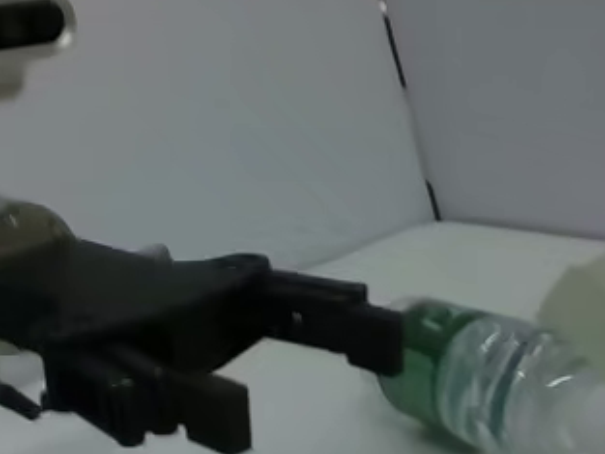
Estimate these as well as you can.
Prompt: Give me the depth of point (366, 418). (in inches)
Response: Approx. 24.1 in.

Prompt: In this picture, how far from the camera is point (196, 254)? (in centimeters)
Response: Approx. 90.6 cm.

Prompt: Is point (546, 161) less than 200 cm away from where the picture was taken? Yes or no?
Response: Yes.

